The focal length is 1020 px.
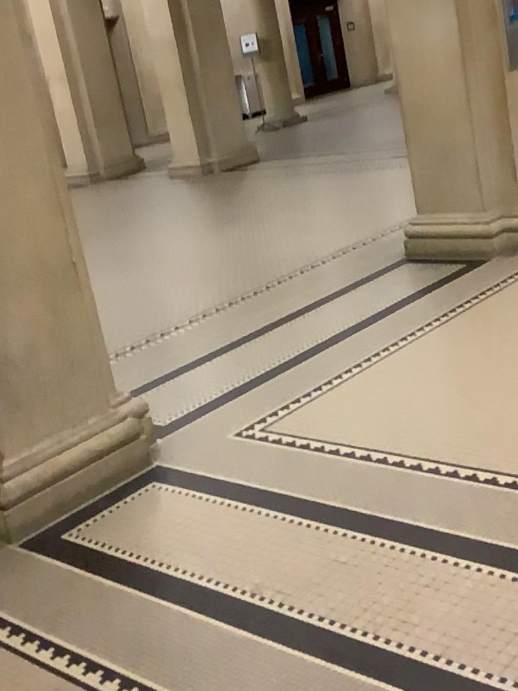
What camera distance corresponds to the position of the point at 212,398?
485 centimetres

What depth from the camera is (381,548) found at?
3.35 m

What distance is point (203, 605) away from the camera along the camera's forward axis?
3216 millimetres

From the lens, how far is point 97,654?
3070 millimetres

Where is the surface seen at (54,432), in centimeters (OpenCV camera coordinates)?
(-83, 35, 418)

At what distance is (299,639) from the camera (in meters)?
2.94

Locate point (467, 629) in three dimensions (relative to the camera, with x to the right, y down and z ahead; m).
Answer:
(0.57, 0.77, 2.83)

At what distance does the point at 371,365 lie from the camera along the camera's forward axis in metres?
4.96

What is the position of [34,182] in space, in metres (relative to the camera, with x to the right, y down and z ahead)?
(-0.90, -0.66, 4.08)

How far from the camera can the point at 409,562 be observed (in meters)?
3.23

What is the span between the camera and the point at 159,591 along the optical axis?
11.0 ft

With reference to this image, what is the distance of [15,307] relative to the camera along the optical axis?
4011mm
